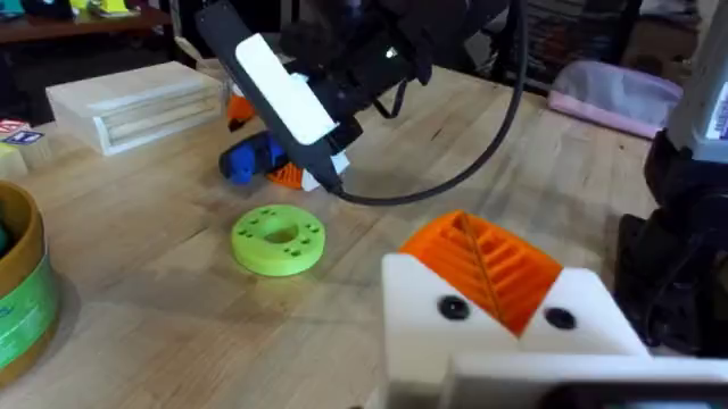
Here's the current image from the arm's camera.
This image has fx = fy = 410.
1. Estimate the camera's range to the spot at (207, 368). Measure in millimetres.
308 millimetres
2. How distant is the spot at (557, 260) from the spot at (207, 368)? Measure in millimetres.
368 millimetres
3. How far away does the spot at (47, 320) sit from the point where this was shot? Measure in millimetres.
295 millimetres
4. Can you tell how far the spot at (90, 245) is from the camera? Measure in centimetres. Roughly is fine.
39 centimetres
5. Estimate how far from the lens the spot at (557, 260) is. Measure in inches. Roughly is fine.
18 inches
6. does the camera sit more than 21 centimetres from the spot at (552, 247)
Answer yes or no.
Yes
